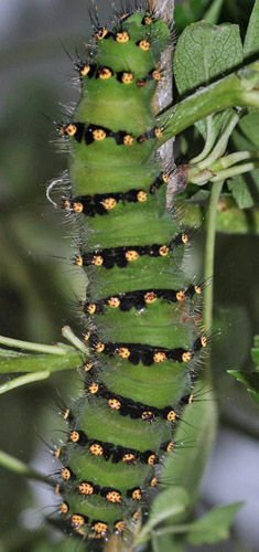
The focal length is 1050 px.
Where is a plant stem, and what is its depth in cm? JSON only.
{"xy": [211, 257], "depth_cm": 12.9}
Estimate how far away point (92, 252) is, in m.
0.114
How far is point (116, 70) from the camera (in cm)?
10.8
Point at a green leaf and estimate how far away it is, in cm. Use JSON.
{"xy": [206, 64], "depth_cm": 11.6}
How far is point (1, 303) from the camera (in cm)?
16.2
